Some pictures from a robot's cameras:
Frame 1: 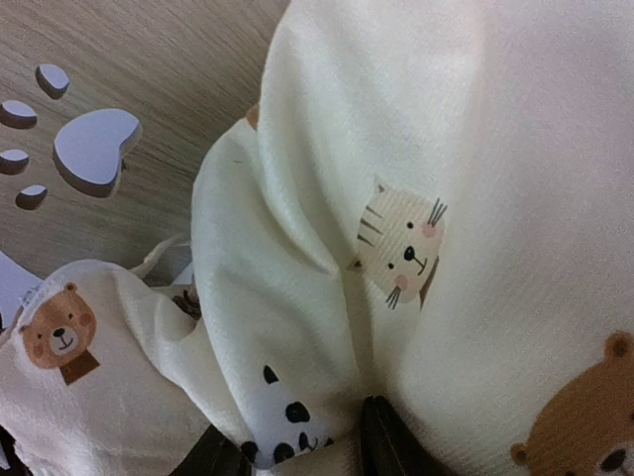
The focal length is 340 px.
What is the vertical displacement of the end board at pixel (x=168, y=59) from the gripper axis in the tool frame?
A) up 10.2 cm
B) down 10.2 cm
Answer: A)
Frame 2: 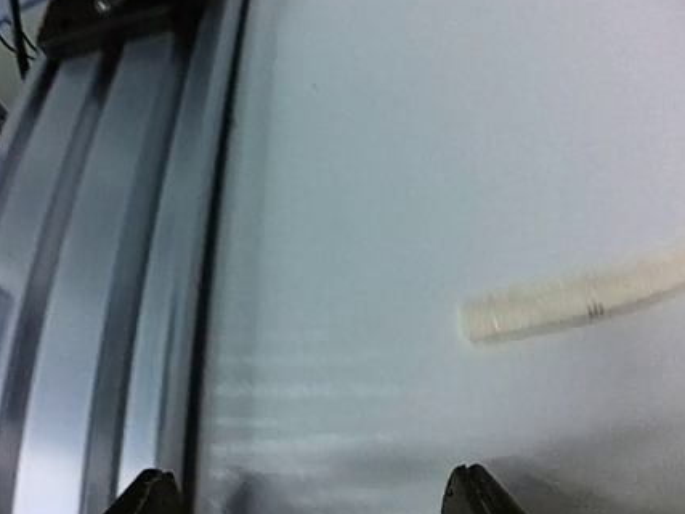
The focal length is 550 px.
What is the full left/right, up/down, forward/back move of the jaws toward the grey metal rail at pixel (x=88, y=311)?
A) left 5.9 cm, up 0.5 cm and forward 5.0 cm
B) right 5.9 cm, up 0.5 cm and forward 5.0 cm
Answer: A)
